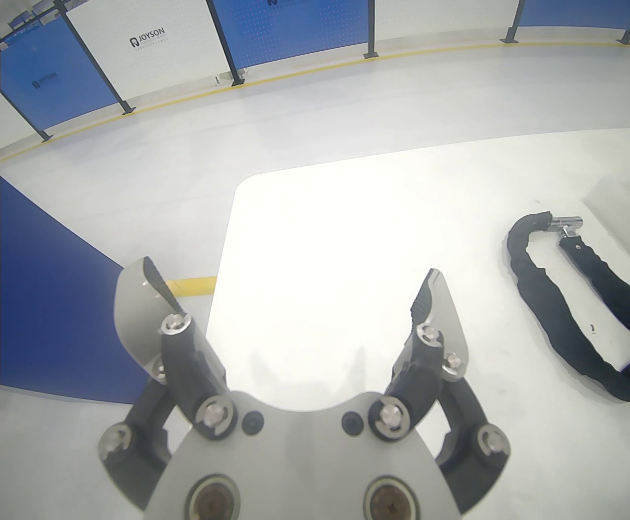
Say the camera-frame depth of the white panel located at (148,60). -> 2.30 m.
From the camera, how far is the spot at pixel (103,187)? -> 1.87 m.
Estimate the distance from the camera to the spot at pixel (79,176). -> 2.06 m.
